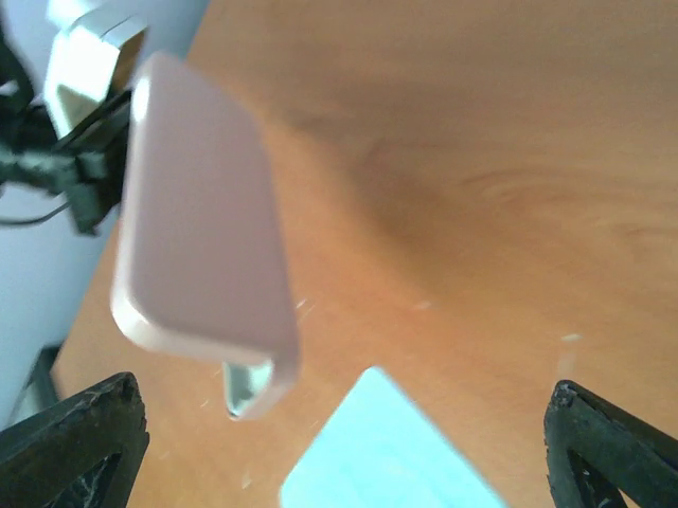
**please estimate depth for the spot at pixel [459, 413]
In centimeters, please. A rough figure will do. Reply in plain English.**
It's roughly 25 centimetres from the lens.

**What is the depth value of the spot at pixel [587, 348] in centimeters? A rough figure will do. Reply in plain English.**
Its depth is about 22 centimetres.

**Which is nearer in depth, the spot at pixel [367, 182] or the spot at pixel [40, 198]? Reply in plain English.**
the spot at pixel [367, 182]

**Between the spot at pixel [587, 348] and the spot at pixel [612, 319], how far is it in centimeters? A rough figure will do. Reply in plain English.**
Around 2 centimetres.

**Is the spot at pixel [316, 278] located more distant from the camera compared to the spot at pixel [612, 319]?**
Yes

